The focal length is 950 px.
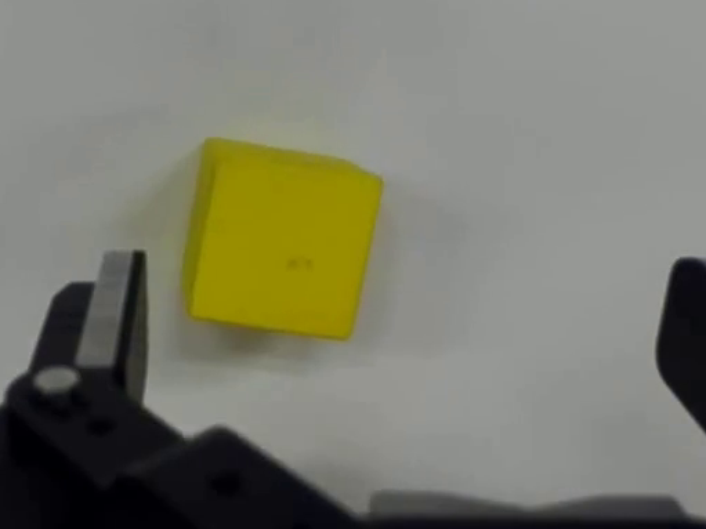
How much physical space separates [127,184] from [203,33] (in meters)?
0.06

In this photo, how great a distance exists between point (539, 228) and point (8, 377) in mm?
189

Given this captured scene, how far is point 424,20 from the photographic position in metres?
0.32

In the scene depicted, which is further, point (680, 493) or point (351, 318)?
point (680, 493)

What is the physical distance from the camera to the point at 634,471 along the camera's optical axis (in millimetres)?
368

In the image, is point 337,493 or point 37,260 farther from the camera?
point 337,493

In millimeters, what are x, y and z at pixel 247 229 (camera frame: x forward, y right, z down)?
(269, -30, -10)

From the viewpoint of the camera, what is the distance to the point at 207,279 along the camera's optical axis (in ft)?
0.89

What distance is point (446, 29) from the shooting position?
1.047 ft

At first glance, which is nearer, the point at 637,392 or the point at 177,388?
the point at 177,388

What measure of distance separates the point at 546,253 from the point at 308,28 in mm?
114

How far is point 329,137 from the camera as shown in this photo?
31.8 cm

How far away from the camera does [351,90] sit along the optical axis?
316 mm

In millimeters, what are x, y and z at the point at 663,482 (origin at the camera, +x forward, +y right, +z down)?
(371, 110, 78)

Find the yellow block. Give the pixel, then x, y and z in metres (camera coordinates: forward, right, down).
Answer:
(282,247), at (0.272, -0.021, -0.005)

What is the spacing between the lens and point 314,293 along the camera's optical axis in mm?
277

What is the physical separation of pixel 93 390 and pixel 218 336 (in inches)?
8.36

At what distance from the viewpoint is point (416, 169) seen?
1.072 ft
